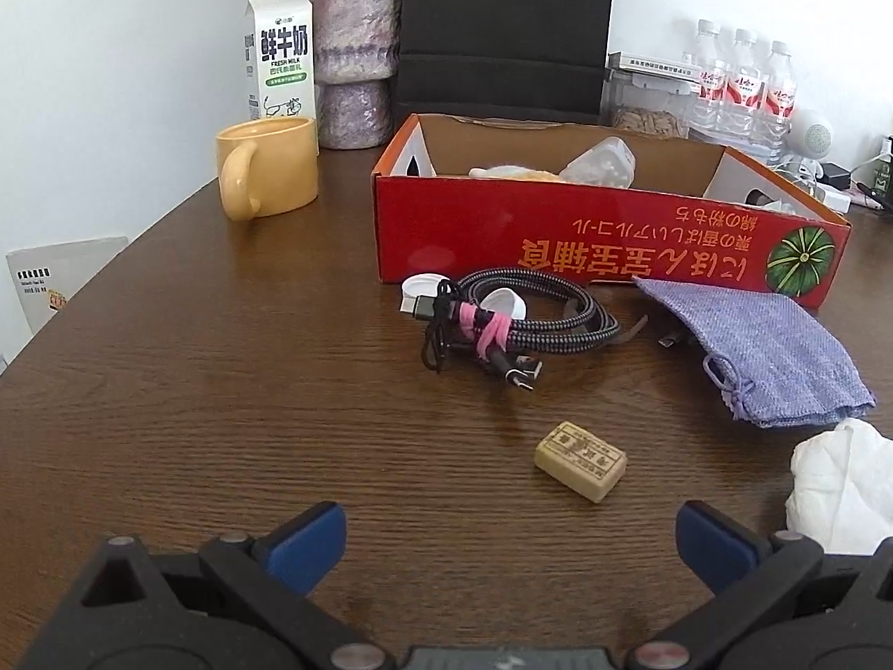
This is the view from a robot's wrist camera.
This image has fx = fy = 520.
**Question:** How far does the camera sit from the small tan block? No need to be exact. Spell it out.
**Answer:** One hundred ninety-eight millimetres.

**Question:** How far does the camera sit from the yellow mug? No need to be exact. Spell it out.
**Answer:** Three hundred seventy-four millimetres.

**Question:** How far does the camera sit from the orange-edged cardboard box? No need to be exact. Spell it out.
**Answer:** Two hundred ninety-eight millimetres.

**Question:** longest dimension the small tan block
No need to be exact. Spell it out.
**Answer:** Thirty-three millimetres.

